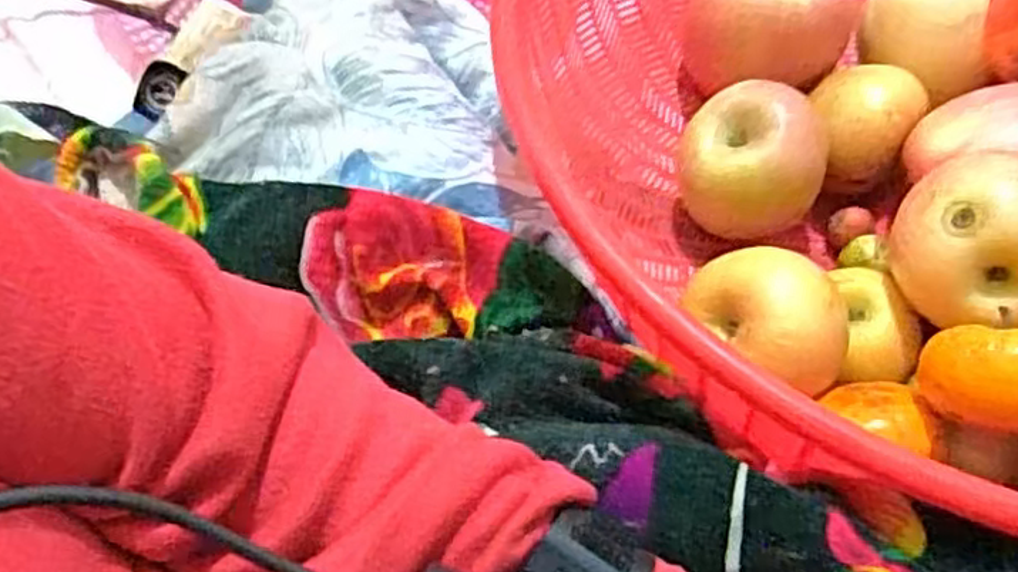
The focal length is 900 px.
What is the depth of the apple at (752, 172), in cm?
51.1
